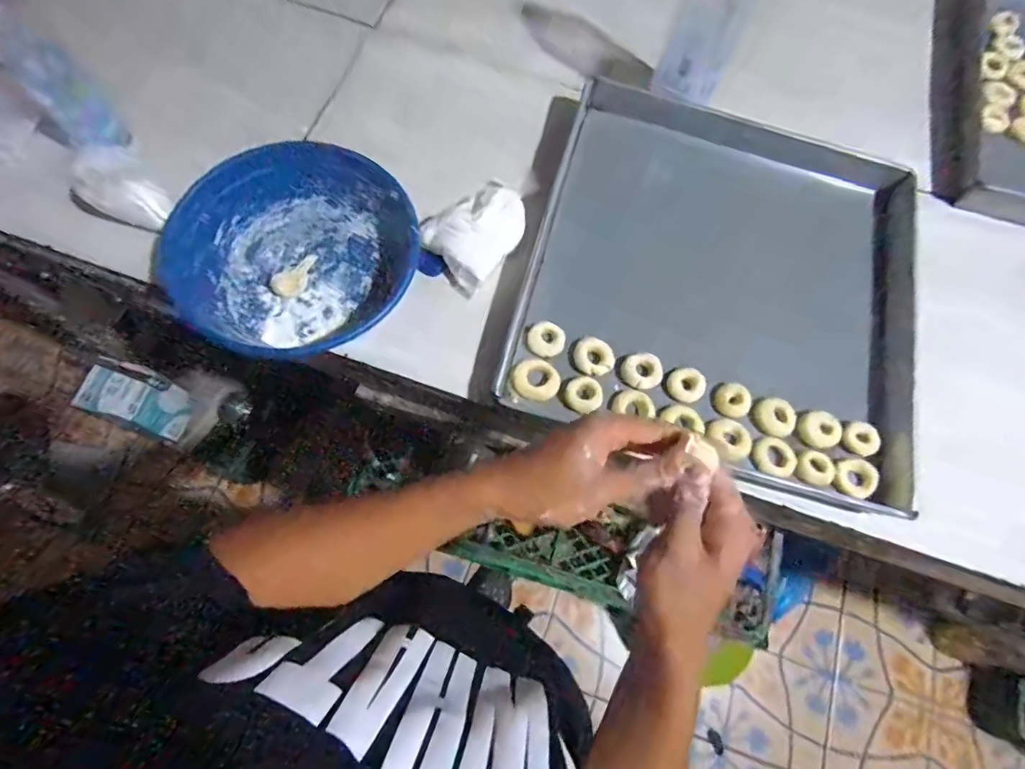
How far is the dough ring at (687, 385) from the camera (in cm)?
58.7
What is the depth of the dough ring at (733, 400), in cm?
58.7
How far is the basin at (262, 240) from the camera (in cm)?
59.2
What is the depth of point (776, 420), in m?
0.571
